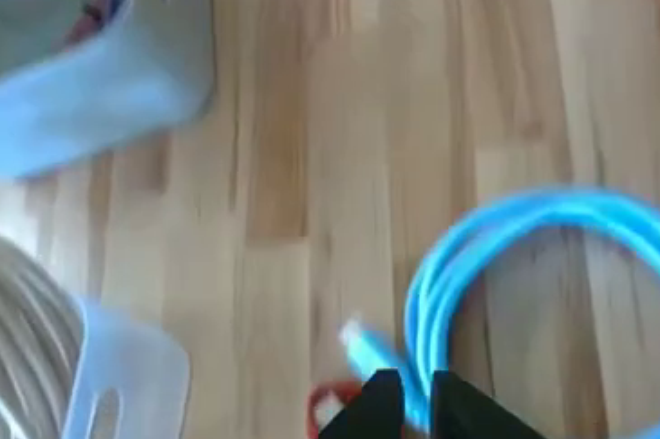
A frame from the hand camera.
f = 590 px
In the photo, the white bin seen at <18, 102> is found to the left of the gripper.
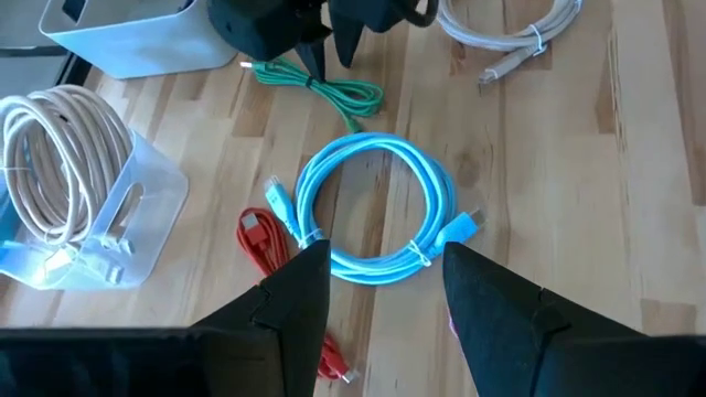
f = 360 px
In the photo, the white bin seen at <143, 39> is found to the left of the gripper.
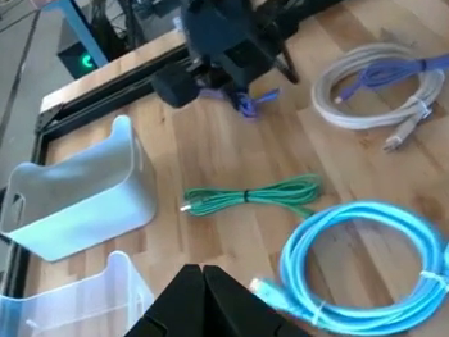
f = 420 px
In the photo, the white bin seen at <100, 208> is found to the left of the gripper.
